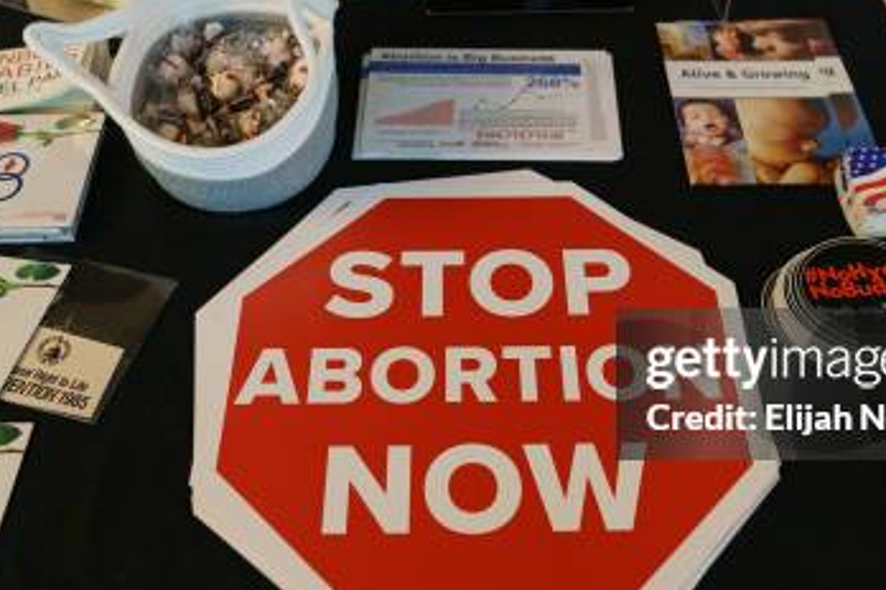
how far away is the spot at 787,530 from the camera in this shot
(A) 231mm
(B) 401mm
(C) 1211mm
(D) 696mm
D

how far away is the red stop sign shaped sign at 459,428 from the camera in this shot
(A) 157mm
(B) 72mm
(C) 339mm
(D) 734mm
D

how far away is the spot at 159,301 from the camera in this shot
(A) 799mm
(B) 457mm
A

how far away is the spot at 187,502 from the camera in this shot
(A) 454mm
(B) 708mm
B

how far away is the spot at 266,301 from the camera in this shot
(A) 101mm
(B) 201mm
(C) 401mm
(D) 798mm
D

